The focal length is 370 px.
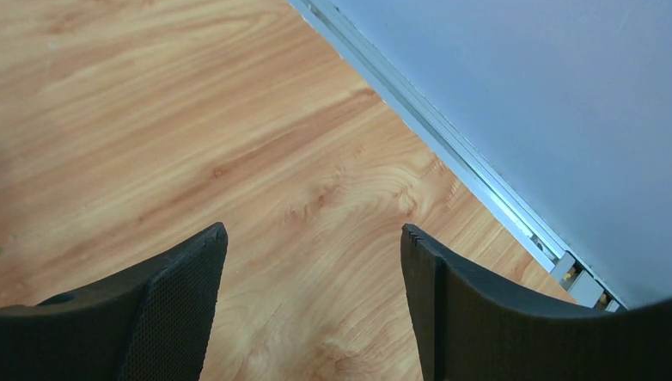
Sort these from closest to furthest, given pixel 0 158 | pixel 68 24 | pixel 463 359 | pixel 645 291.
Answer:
pixel 463 359 < pixel 0 158 < pixel 68 24 < pixel 645 291

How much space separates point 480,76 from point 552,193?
12.4 centimetres

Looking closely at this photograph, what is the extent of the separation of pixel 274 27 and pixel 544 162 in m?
0.264

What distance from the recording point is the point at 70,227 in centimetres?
20.7

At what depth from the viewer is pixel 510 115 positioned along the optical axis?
33.0 centimetres

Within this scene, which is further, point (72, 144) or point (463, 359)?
point (72, 144)

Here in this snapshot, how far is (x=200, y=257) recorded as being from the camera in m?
0.117

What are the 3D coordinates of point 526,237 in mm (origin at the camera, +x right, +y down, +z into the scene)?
(156, 39, 305)

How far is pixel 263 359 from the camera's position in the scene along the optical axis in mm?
202

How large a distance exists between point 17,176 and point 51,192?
22 millimetres

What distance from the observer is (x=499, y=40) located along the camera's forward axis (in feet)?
0.991

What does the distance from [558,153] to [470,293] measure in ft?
0.946

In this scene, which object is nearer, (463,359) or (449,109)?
(463,359)

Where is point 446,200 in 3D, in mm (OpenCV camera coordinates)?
(82, 8, 277)

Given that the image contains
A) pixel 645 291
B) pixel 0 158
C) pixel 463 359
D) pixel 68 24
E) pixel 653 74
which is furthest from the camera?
pixel 645 291

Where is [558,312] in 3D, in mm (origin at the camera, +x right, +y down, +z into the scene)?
(38, 21, 64)

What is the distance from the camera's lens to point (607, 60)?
0.255 m

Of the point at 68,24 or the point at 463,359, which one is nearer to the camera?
the point at 463,359

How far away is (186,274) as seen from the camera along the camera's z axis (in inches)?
4.19

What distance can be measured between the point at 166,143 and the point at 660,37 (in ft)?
1.053

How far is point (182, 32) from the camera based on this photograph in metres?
0.288

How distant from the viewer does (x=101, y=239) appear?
0.685ft

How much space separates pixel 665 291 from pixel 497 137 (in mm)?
184
